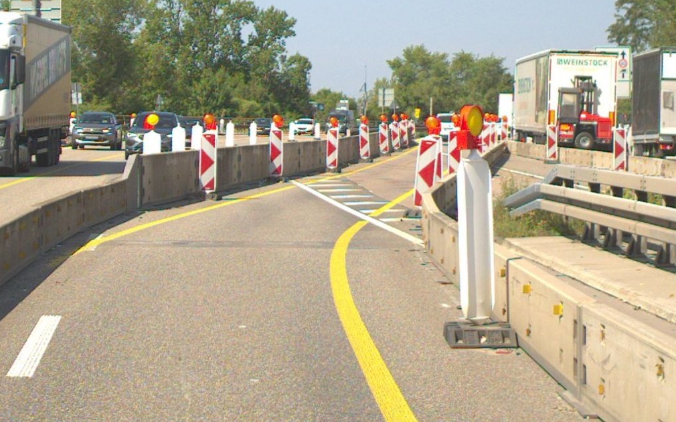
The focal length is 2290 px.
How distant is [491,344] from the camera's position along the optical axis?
48.4 feet

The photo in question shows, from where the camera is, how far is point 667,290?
60.4 ft

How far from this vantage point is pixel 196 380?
42.6 feet

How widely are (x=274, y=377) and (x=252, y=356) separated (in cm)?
117

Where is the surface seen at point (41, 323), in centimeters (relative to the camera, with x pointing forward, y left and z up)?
(1604, 207, -78)

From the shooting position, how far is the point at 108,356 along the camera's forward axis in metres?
14.0

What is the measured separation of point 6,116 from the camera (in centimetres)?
5336

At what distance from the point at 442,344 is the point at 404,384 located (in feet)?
7.23

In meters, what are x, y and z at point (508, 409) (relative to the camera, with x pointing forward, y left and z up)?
(11.74, -0.86, -1.00)

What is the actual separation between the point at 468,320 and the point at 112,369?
401 centimetres

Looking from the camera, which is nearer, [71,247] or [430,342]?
[430,342]

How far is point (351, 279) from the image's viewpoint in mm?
20533

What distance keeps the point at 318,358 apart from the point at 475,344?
1.27 metres

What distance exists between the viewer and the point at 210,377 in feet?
42.7

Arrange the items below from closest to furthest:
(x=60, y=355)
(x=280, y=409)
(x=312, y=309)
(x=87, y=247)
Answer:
(x=280, y=409)
(x=60, y=355)
(x=312, y=309)
(x=87, y=247)

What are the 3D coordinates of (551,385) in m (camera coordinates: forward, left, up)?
(12.73, -1.17, -0.96)

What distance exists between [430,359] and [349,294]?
4.95 metres

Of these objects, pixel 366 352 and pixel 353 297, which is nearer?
pixel 366 352

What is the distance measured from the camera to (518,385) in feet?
41.9

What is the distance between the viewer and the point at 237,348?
1455 cm

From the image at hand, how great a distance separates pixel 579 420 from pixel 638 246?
12.8 meters

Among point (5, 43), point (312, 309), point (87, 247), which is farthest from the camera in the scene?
point (5, 43)
